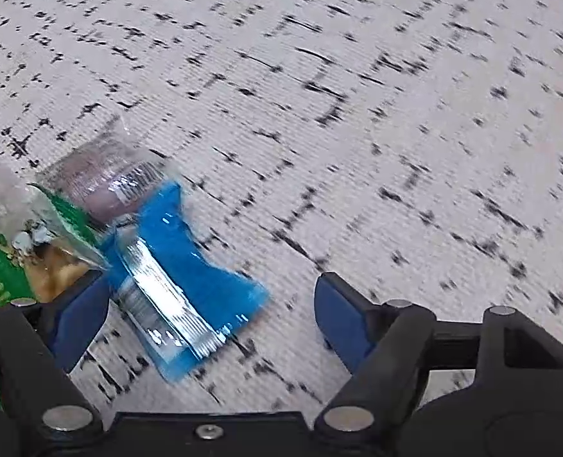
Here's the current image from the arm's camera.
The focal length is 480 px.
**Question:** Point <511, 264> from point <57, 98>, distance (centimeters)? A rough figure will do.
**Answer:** ~25 cm

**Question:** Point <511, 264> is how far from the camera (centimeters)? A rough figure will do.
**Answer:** About 17 cm from the camera.

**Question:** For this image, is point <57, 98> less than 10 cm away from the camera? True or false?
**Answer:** false

